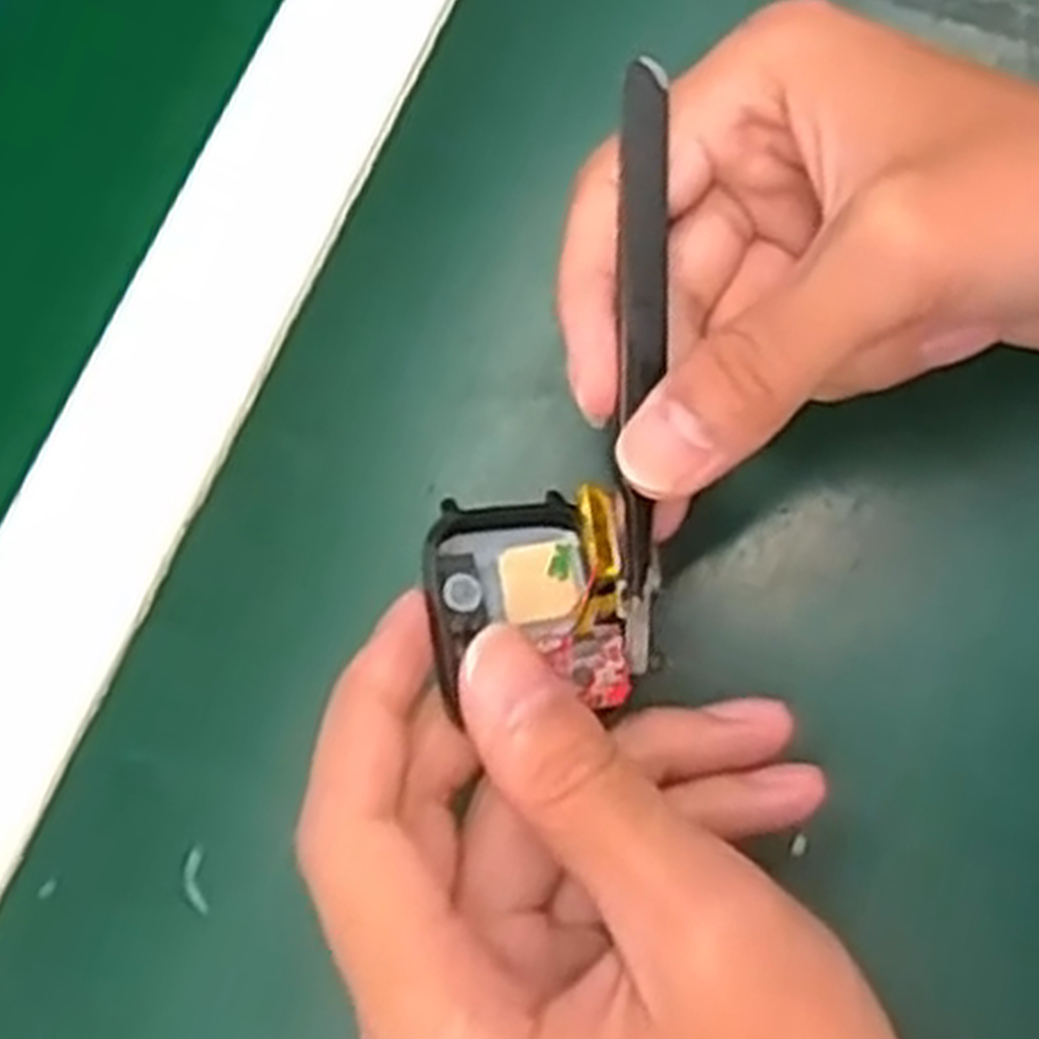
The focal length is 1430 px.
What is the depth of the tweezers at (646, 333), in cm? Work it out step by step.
Opposite edges: (642, 57), (642, 679)
Actual size across the view ≈ 12.2 cm
Apparent size = 679 - 57 = 622 px
Distance from the camera = focal length × actual size / apparent size = 1430 × 12.2 / 622 = 28.0 cm
